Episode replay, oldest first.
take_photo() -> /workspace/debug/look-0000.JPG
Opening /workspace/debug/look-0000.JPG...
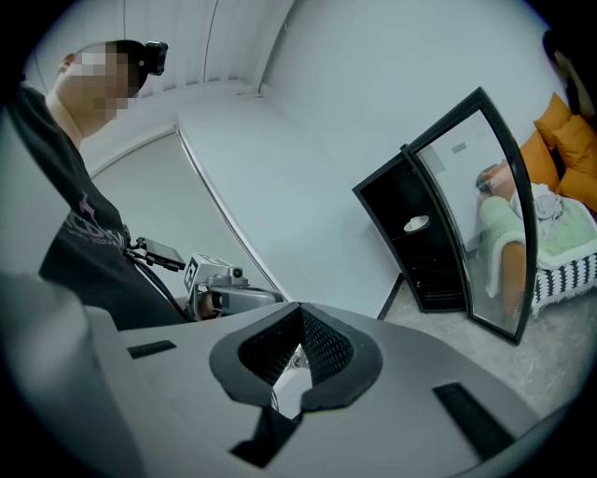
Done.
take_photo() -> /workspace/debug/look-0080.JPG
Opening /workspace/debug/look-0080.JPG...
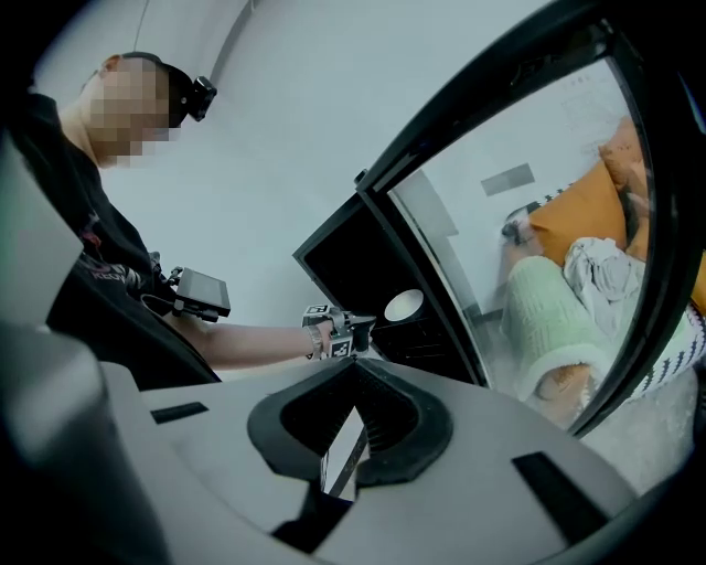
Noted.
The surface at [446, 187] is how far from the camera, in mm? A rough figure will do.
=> Approximately 184 mm
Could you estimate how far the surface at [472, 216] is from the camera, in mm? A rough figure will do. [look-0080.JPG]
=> Approximately 185 mm
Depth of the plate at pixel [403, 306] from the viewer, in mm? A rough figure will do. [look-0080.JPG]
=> Approximately 534 mm
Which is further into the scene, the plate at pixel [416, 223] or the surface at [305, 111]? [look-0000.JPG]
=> The surface at [305, 111]
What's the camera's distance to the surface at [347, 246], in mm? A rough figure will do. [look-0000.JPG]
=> Approximately 1068 mm
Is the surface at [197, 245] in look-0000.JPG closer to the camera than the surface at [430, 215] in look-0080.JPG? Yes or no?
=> No
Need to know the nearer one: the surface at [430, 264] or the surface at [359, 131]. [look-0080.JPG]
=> The surface at [430, 264]
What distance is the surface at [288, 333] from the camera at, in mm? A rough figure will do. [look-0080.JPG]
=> Approximately 313 mm
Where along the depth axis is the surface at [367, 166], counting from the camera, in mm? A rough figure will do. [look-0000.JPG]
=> Approximately 1084 mm
